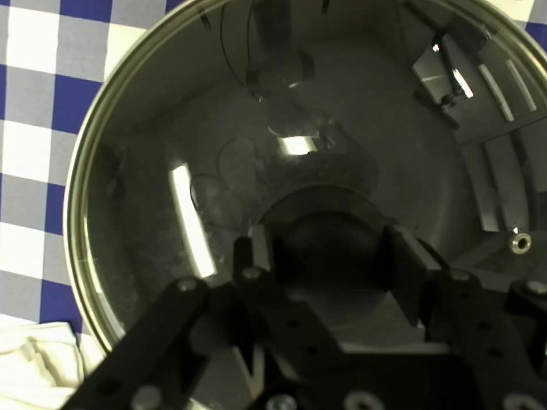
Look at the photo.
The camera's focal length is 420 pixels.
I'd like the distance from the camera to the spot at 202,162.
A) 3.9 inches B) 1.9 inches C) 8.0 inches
C) 8.0 inches
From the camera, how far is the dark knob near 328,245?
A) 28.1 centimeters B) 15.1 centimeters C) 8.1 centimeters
B) 15.1 centimeters
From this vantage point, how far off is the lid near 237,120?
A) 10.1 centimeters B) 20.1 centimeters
B) 20.1 centimeters
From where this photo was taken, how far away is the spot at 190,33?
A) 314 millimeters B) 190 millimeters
B) 190 millimeters
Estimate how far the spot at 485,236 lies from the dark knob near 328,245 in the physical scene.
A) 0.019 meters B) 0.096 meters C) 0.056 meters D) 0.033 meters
B) 0.096 meters
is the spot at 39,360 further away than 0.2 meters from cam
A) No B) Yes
B) Yes
